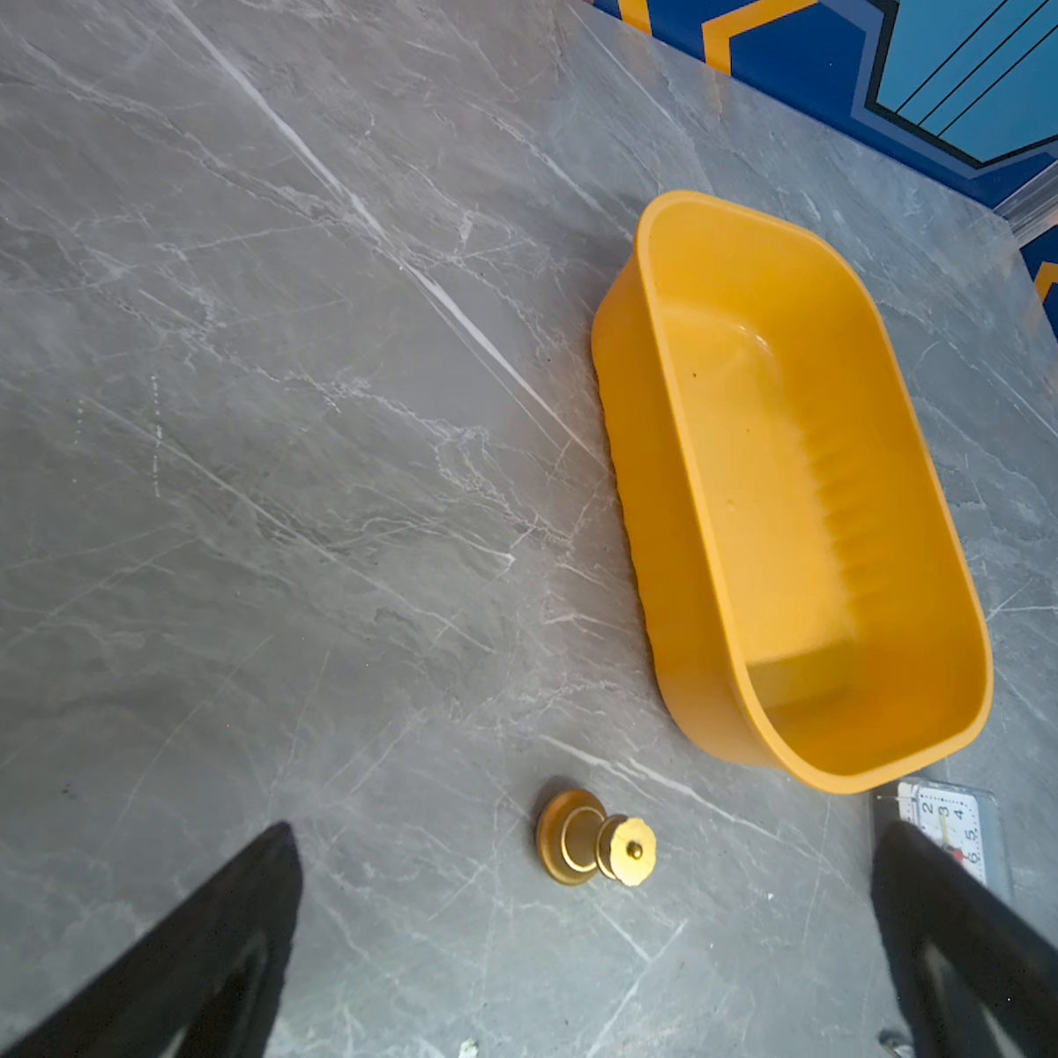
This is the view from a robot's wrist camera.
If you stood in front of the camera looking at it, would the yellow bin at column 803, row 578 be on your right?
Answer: no
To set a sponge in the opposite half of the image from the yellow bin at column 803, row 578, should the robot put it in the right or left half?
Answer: left
